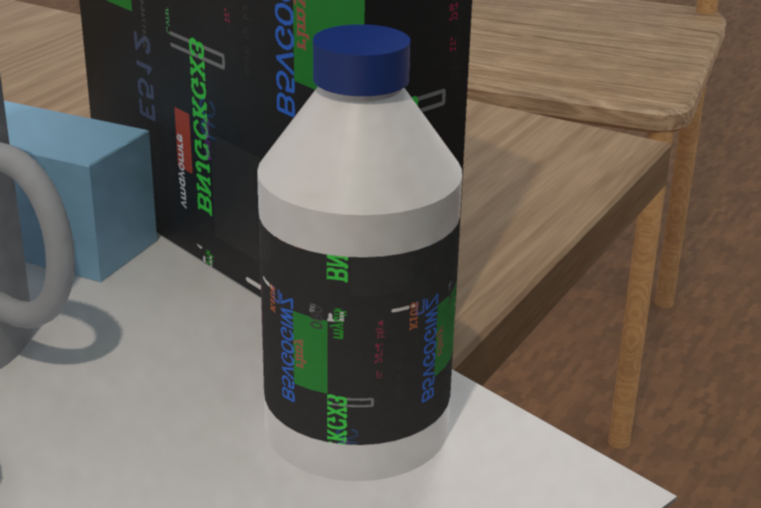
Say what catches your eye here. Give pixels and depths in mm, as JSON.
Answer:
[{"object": "bottle", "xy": [358, 267], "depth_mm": 383}]

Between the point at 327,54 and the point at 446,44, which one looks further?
the point at 446,44

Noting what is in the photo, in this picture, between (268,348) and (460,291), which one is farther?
(460,291)

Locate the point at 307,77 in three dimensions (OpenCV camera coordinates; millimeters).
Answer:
(-27, -65, 457)

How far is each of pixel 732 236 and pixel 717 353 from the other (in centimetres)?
39.1

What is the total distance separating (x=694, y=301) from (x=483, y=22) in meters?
0.59

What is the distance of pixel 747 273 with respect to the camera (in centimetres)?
200.3

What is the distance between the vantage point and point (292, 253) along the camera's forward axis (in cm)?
38.9

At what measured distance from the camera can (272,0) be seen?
1.504 feet

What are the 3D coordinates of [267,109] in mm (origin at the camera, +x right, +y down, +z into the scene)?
(-44, -56, 482)

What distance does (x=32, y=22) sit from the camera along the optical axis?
2.832ft

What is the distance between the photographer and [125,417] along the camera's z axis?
0.45 metres

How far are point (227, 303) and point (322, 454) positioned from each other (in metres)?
0.12

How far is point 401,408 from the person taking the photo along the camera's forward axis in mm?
412

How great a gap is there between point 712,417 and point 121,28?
4.176 feet

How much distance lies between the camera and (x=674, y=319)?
187.1cm

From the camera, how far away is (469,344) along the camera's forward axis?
0.50 meters
